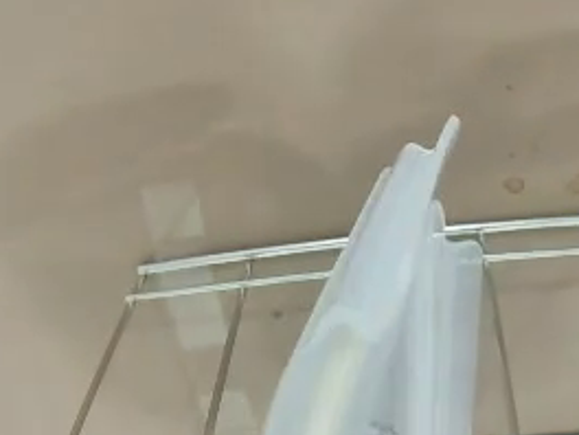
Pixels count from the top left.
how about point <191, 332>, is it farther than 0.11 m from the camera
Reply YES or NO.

YES

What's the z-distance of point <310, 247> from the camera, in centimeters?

25.0 cm

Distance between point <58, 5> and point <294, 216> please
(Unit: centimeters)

9.8 cm

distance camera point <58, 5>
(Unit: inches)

8.9 in

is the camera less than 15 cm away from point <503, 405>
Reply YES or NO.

NO

